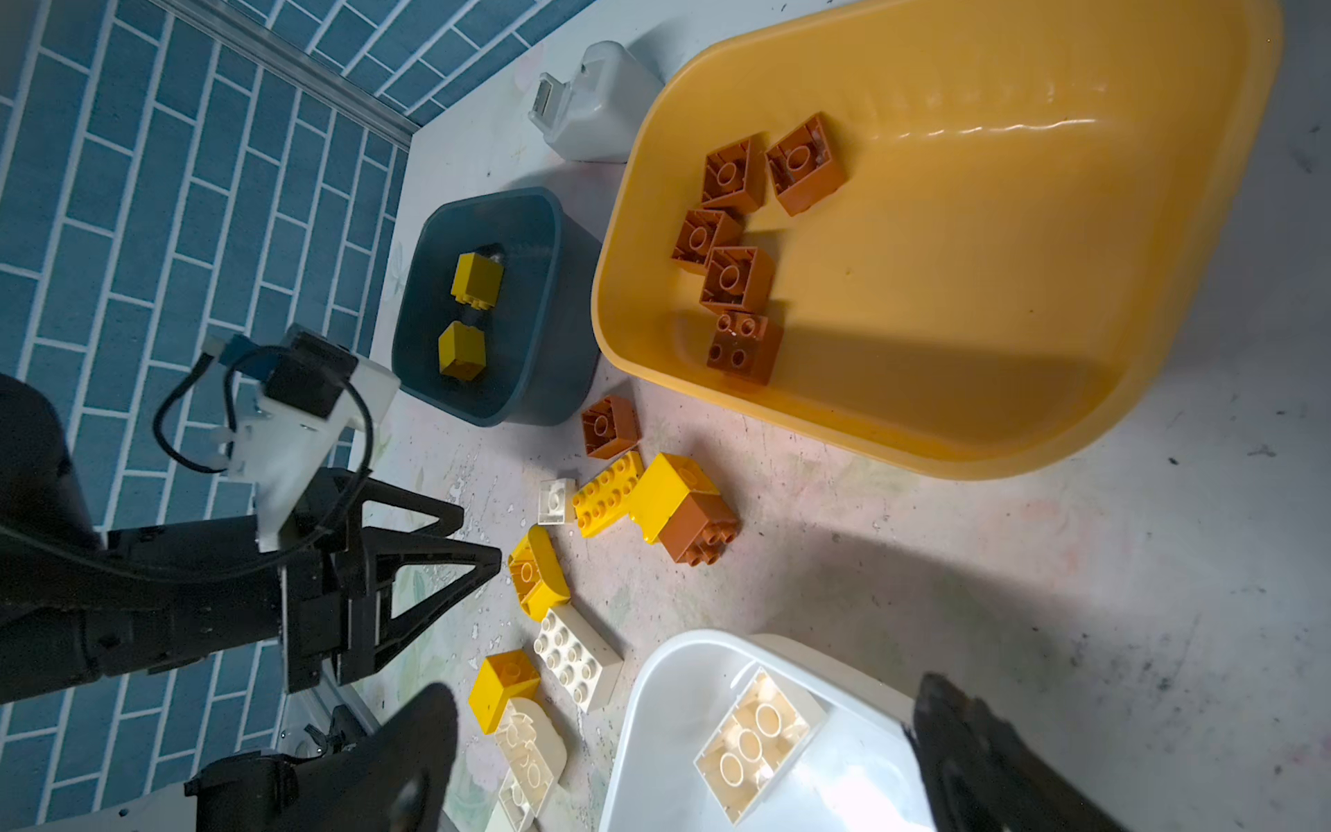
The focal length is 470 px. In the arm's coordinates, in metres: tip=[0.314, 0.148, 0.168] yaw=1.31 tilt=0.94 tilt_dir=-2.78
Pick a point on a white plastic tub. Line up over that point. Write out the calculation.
White plastic tub: pixel (853, 787)
Going straight down, the gripper lands at: (887, 623)
Gap right in the image ≈ -0.022 m
Gap up in the image ≈ -0.066 m
Image right, in the arm's axes = (cos(yaw), sin(yaw)) = (cos(1.31), sin(1.31)) = (0.258, 0.966)
Image up, in the arm's axes = (-sin(yaw), cos(yaw)) = (-0.966, 0.258)
Move = gap right × image right + gap up × image up = -0.022 × (0.258, 0.966) + (-0.066) × (-0.966, 0.258) = (0.058, -0.038) m
Goal = tip + move = (0.314, 0.148) + (0.058, -0.038) = (0.372, 0.110) m
Distance to move = √(0.058² + (-0.038)²) = 0.069 m
Lined up before moving (within 0.02 m)? 0.069 ≥ 0.02, so no
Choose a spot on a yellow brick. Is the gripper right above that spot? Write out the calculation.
Yellow brick: pixel (603, 498)
Going straight down, the gripper lands at: (887, 623)
Gap right in the image ≈ -0.178 m
Gap up in the image ≈ 0.066 m
Image right, in the arm's axes = (cos(yaw), sin(yaw)) = (cos(1.31), sin(1.31)) = (0.258, 0.966)
Image up, in the arm's axes = (-sin(yaw), cos(yaw)) = (-0.966, 0.258)
Move = gap right × image right + gap up × image up = -0.178 × (0.258, 0.966) + 0.066 × (-0.966, 0.258) = (-0.110, -0.155) m
Goal = tip + move = (0.314, 0.148) + (-0.110, -0.155) = (0.204, -0.007) m
Distance to move = √((-0.110)² + (-0.155)²) = 0.190 m
Lined up (within 0.02 m)? 0.190 ≥ 0.02, so no
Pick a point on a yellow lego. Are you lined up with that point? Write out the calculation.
Yellow lego: pixel (534, 564)
Going straight down, the gripper lands at: (887, 623)
Gap right in the image ≈ -0.241 m
Gap up in the image ≈ 0.024 m
Image right, in the arm's axes = (cos(yaw), sin(yaw)) = (cos(1.31), sin(1.31)) = (0.258, 0.966)
Image up, in the arm's axes = (-sin(yaw), cos(yaw)) = (-0.966, 0.258)
Move = gap right × image right + gap up × image up = -0.241 × (0.258, 0.966) + 0.024 × (-0.966, 0.258) = (-0.085, -0.227) m
Goal = tip + move = (0.314, 0.148) + (-0.085, -0.227) = (0.229, -0.079) m
Distance to move = √((-0.085)² + (-0.227)²) = 0.242 m
Lined up (within 0.02 m)? 0.242 ≥ 0.02, so no
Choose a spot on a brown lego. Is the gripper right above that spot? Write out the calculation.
Brown lego: pixel (801, 160)
Going straight down, the gripper lands at: (887, 623)
Gap right in the image ≈ -0.014 m
Gap up in the image ≈ 0.225 m
Image right, in the arm's axes = (cos(yaw), sin(yaw)) = (cos(1.31), sin(1.31)) = (0.258, 0.966)
Image up, in the arm's axes = (-sin(yaw), cos(yaw)) = (-0.966, 0.258)
Move = gap right × image right + gap up × image up = -0.014 × (0.258, 0.966) + 0.225 × (-0.966, 0.258) = (-0.221, 0.045) m
Goal = tip + move = (0.314, 0.148) + (-0.221, 0.045) = (0.093, 0.193) m
Distance to move = √((-0.221)² + 0.045²) = 0.226 m
Lined up (within 0.02 m)? 0.226 ≥ 0.02, so no
